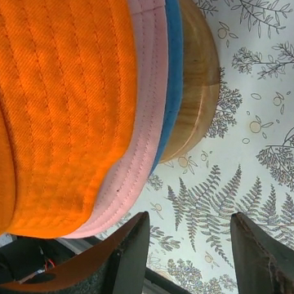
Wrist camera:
The horizontal offset in the image from the tool tip to the orange hat at 34,99 is 6.1 cm left.
The distance from the camera to the orange hat at 34,99 is 12.4 cm.
